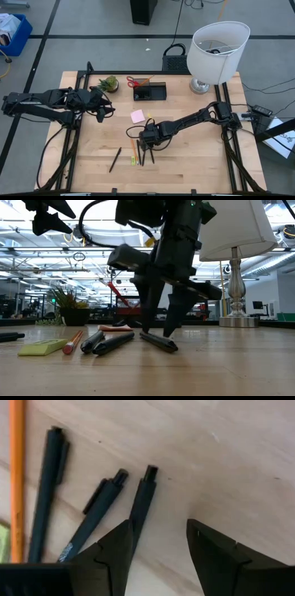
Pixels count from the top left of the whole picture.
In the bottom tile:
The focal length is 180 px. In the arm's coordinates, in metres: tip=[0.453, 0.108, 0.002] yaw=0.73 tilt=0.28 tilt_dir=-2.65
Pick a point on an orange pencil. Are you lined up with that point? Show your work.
Orange pencil: pixel (15, 478)
Going straight down, the gripper lands at: (160, 522)
Gap right in the image ≈ -0.102 m
Gap up in the image ≈ 0.024 m
Image right, in the arm's axes = (cos(yaw), sin(yaw)) = (cos(0.73), sin(0.73)) = (0.745, 0.667)
Image up, in the arm's axes = (-sin(yaw), cos(yaw)) = (-0.667, 0.745)
Move = gap right × image right + gap up × image up = -0.102 × (0.745, 0.667) + 0.024 × (-0.667, 0.745) = (-0.092, -0.050) m
New position = tip + move = (0.453, 0.108) + (-0.092, -0.050) = (0.361, 0.058) m
Length of the move = √((-0.092)² + (-0.050)²) = 0.105 m
Lined up (within 0.02 m)? 0.105 ≥ 0.02, so no
